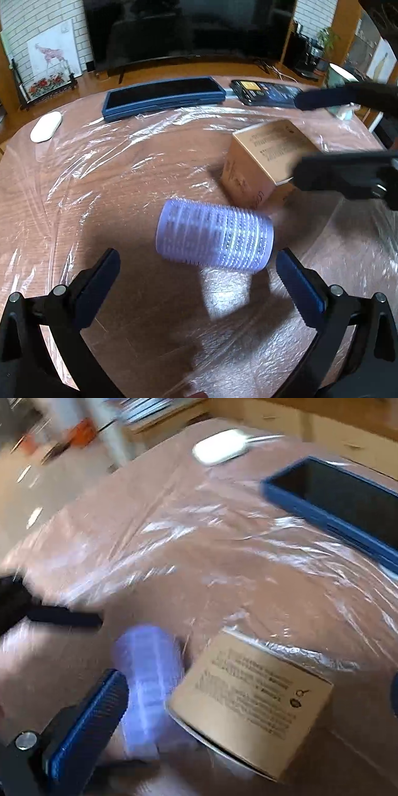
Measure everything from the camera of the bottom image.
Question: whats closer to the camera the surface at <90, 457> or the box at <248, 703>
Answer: The box at <248, 703> is closer.

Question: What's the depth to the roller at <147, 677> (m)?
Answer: Around 0.172 m.

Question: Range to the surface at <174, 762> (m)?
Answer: About 0.172 m from the camera.

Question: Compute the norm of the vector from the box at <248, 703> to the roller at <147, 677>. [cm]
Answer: ~6.9 cm

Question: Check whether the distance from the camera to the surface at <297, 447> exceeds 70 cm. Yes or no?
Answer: No

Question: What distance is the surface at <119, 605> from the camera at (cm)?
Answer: The camera is 25.6 cm from the surface at <119, 605>.

